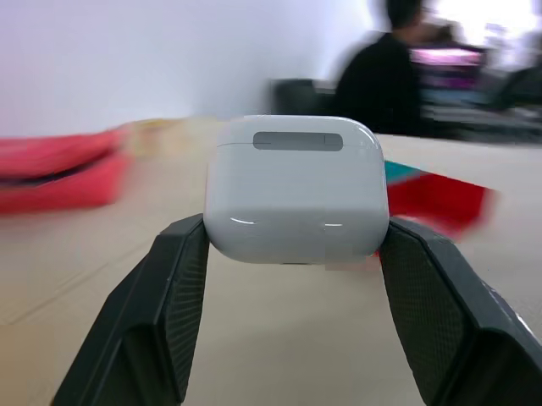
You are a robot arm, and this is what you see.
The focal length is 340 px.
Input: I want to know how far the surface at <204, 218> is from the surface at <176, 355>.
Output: 39 millimetres.
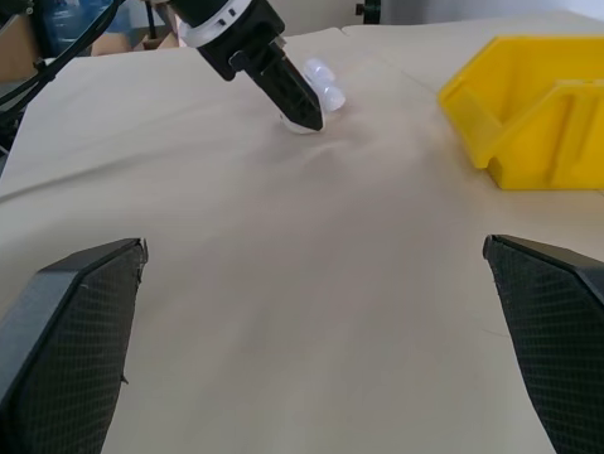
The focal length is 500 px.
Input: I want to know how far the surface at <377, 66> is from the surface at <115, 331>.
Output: 553 millimetres.
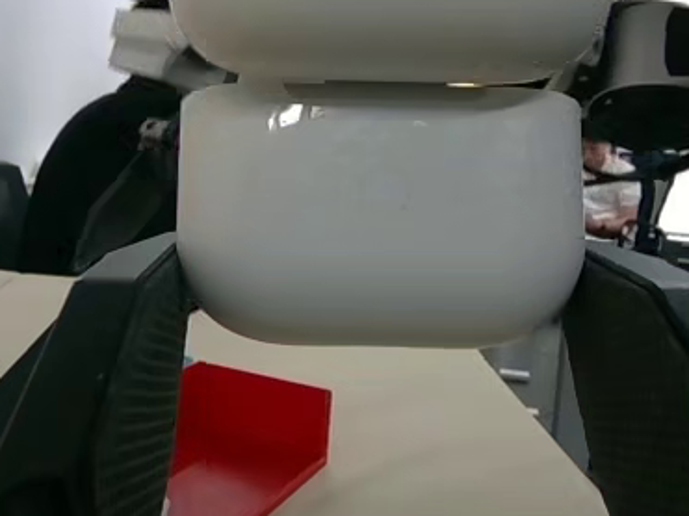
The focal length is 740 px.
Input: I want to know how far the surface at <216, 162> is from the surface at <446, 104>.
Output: 29 millimetres.
